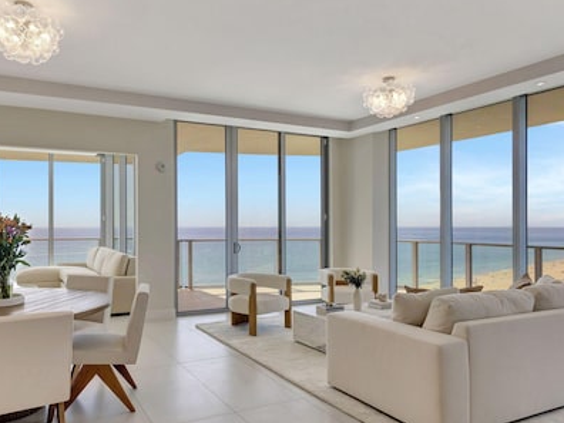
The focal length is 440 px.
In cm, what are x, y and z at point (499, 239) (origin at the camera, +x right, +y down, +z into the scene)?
(260, 34, 574)

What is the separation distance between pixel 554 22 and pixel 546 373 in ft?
8.60

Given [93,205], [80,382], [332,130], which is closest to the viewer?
[80,382]

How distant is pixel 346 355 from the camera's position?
11.0 ft

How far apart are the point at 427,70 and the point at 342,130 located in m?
2.31

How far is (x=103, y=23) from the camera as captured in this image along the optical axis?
3200 mm

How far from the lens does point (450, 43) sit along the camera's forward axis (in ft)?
13.2

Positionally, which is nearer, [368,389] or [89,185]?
[368,389]

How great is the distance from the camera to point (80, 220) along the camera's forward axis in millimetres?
8162

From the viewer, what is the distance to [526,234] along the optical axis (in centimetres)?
546

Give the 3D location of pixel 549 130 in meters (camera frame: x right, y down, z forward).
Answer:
(2.91, -0.91, 5.28)

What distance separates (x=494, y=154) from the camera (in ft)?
19.0

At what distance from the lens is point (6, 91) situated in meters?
4.24

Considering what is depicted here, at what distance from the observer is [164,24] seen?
3299 millimetres

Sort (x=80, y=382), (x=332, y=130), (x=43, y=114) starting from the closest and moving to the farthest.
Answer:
(x=80, y=382) → (x=43, y=114) → (x=332, y=130)

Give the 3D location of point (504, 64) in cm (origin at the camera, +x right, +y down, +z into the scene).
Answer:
(219, -147, 469)

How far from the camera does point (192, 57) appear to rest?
4018mm

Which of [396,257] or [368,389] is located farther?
[396,257]

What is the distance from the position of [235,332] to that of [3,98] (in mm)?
3768

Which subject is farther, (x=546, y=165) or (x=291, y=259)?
(x=291, y=259)

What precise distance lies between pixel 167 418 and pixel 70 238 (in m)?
6.26

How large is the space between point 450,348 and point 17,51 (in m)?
3.37

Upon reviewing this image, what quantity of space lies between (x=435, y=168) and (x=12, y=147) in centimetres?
560
